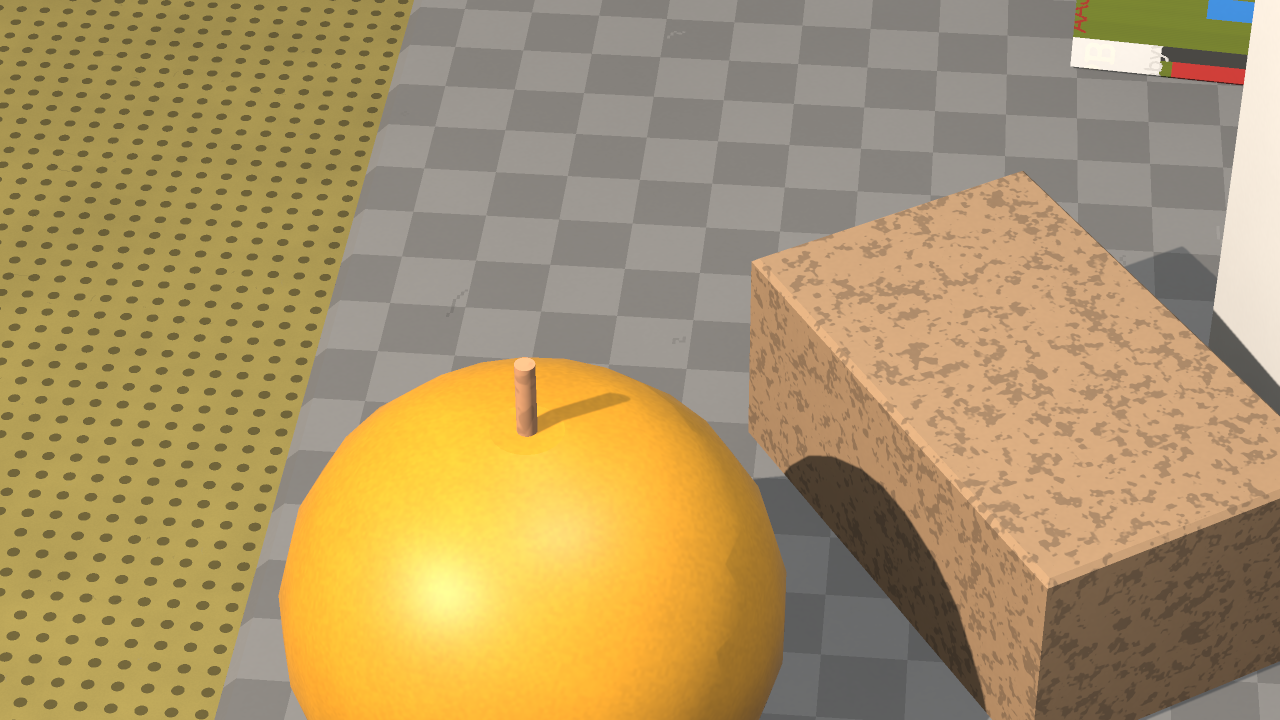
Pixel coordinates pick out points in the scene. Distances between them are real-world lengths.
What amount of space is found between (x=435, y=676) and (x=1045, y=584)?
0.079 m

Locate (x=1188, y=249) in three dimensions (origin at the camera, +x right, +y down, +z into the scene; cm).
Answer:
(8.6, -1.7, 50.4)

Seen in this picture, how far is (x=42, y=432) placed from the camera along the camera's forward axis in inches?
59.17

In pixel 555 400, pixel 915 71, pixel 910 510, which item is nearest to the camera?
pixel 555 400

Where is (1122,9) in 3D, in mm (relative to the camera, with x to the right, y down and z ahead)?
(80, -58, 532)

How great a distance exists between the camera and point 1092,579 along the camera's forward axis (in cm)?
40.2

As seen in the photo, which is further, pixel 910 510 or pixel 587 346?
pixel 587 346

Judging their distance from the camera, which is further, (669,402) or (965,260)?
(965,260)

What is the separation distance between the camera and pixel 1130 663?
416mm

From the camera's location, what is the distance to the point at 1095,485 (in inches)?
16.23

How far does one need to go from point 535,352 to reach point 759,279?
1.96 inches

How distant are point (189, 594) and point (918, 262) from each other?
1.005 metres

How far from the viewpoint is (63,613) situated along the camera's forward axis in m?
1.410

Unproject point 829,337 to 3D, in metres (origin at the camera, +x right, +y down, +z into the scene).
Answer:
(0.026, -0.003, 0.436)

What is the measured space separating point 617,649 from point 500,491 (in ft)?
0.076

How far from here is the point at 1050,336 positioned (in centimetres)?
43.5

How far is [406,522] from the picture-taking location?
1.237 feet

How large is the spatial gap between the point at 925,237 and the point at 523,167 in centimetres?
9.2

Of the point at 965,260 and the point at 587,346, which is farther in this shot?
the point at 587,346

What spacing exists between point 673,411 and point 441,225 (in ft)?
0.409

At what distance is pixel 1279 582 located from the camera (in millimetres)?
422

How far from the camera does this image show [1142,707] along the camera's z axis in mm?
424

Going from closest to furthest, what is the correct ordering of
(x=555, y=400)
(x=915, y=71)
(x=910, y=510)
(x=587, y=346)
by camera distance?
(x=555, y=400), (x=910, y=510), (x=587, y=346), (x=915, y=71)
